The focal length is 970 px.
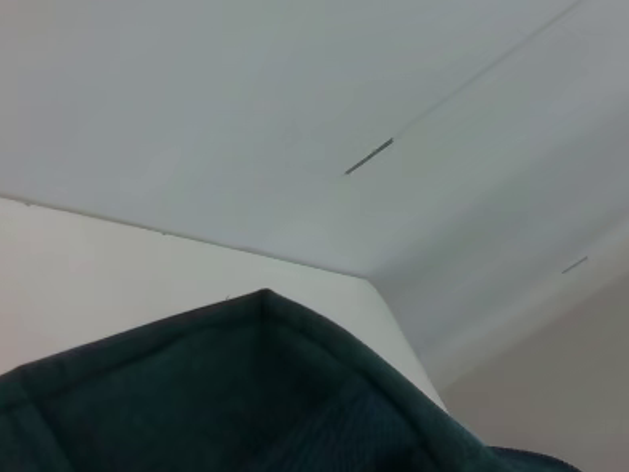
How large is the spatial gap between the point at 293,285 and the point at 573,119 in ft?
0.873

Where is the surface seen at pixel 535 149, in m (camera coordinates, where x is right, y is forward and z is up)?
(0.186, 0.819, 0.073)

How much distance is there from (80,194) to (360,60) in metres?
0.177

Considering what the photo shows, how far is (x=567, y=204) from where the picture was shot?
100.5 centimetres

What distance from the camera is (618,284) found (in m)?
1.442

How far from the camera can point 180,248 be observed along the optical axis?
2.150ft

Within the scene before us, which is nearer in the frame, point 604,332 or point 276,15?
point 276,15

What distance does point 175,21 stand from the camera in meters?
0.450

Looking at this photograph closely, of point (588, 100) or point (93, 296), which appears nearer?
point (93, 296)

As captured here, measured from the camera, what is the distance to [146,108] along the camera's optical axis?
502 mm

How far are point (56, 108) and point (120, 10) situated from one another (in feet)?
0.228

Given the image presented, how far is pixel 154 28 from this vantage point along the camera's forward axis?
0.447 m

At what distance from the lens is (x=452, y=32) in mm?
574

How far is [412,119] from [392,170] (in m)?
0.074

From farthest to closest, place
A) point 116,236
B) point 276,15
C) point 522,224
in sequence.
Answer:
1. point 522,224
2. point 116,236
3. point 276,15

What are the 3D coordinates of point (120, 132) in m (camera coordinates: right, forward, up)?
(-0.102, 0.512, 0.055)

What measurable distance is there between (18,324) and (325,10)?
0.709ft

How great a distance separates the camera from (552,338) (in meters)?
1.475

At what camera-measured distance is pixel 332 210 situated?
74.3 centimetres

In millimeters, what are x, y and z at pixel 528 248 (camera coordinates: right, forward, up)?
(238, 1088, -14)

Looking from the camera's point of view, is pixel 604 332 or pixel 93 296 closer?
pixel 93 296

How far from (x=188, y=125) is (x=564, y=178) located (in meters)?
0.493

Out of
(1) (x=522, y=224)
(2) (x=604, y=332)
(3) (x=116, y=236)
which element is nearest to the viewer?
(3) (x=116, y=236)
